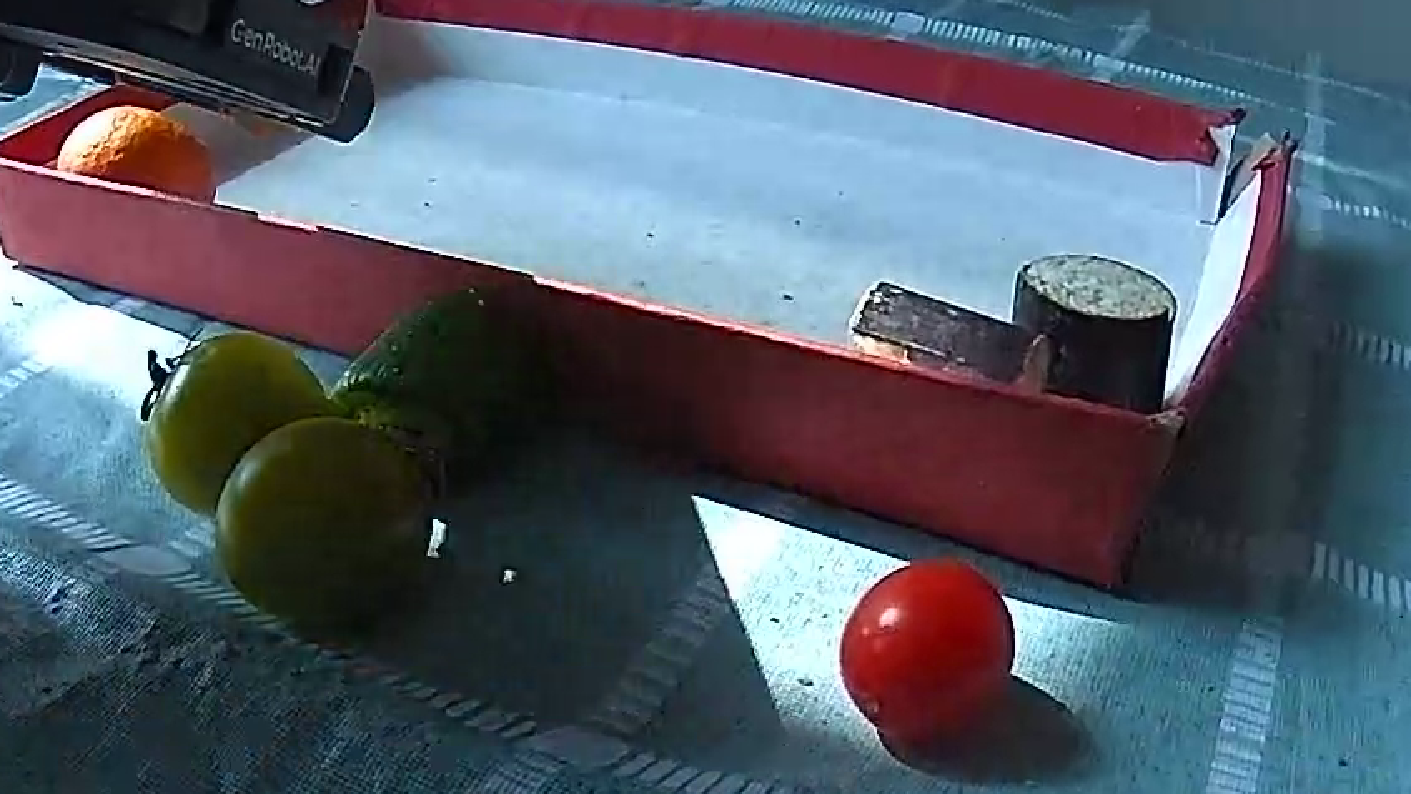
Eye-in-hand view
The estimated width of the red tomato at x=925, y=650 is 26 mm.
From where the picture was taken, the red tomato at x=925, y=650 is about 173 mm away.
